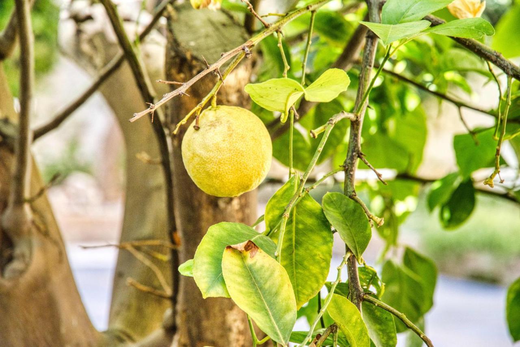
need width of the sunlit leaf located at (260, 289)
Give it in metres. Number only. 0.042
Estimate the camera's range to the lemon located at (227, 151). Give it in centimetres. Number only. 57.9
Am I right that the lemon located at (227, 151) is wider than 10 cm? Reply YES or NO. NO
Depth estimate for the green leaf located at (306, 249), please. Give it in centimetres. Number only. 58.0
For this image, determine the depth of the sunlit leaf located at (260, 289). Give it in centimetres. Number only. 52.1
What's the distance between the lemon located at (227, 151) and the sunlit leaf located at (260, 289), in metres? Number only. 0.118
